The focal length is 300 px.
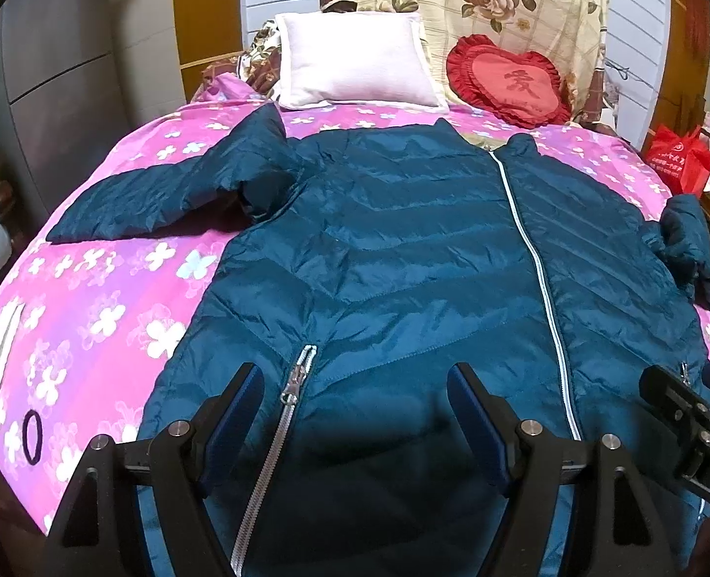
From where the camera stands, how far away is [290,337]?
0.186 metres

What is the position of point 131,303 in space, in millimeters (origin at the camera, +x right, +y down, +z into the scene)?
(-204, 14, 221)

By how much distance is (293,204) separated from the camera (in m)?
0.265

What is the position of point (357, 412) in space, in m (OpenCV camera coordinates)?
(0.002, 0.065, 0.149)

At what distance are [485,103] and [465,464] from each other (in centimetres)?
96.5

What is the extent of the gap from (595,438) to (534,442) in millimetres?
127

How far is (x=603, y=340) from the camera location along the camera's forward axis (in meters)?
0.173

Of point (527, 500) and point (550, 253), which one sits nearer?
point (527, 500)

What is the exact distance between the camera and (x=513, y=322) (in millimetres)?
187

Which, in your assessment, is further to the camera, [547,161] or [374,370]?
[547,161]

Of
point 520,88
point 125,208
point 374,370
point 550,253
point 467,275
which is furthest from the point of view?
point 520,88

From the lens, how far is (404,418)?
145 millimetres

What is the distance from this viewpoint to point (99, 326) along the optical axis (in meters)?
0.203

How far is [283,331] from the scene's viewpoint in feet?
0.614

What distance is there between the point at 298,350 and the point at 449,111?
0.807 meters

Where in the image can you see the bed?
(85, 310)

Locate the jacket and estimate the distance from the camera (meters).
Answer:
(405, 252), 0.233 meters

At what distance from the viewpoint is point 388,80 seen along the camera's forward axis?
23.55 inches

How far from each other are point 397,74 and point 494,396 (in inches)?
29.86
